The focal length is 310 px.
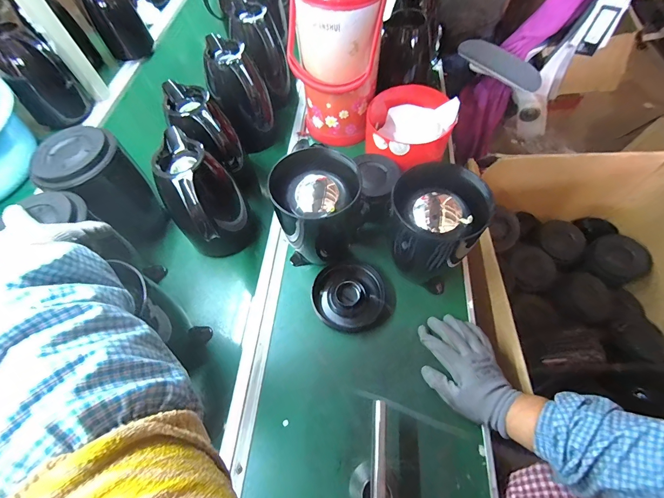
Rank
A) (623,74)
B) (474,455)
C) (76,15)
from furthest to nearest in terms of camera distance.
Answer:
(623,74) → (76,15) → (474,455)

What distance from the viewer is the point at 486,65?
3.016 ft

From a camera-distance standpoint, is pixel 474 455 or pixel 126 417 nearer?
pixel 126 417

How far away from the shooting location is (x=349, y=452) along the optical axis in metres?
0.437

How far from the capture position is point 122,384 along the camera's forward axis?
20.9 centimetres

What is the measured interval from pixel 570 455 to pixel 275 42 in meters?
0.837

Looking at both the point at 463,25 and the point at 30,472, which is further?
the point at 463,25

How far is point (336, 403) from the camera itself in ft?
1.540

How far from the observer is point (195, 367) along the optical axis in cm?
48.7

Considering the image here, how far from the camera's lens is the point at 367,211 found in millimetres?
546

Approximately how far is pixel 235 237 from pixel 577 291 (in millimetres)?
860

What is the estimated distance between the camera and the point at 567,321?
2.525 ft

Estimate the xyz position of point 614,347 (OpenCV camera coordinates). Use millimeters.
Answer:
(655, 228, 718)

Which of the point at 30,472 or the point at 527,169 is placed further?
the point at 527,169

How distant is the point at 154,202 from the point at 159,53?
0.808 metres

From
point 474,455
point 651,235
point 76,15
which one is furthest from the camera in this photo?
point 76,15

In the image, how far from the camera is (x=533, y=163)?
2.470 ft

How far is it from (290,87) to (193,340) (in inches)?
24.88

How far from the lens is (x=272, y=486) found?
1.334 feet

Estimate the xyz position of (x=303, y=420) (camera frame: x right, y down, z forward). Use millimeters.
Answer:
(-42, 252, 455)

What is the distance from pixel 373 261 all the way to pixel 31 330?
45.0 centimetres

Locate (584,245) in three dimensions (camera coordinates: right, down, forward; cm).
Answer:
(70.4, -0.9, 86.1)

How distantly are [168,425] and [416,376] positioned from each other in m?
0.378
